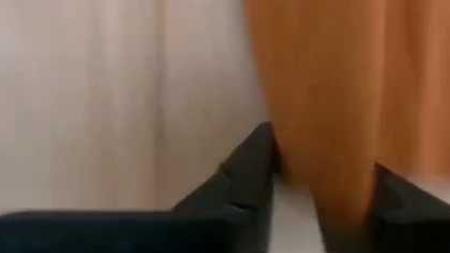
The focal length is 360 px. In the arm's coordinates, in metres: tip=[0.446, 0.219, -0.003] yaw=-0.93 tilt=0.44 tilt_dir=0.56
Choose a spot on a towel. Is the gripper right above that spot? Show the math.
Towel: at (328, 150)
Where the gripper would land: (292, 135)
Error right in the picture ~ 0.006 m
Error up in the picture ~ -0.002 m
Picture right, in the arm's axes = (cos(yaw), sin(yaw)) = (cos(-0.93), sin(-0.93)) = (0.598, -0.802)
Picture up, in the arm's axes = (-sin(yaw), cos(yaw)) = (0.802, 0.598)
Move = error right * picture right + error up * picture up = 0.006 * (0.598, -0.802) + (-0.002) * (0.802, 0.598) = (0.002, -0.006) m
Goal = tip + move = (0.446, 0.219) + (0.002, -0.006) = (0.448, 0.213) m
Distance to move = sqrt(0.002**2 + (-0.006)**2) = 0.006 m
Lined up (within 0.02 m)? 0.006 < 0.02, so yes
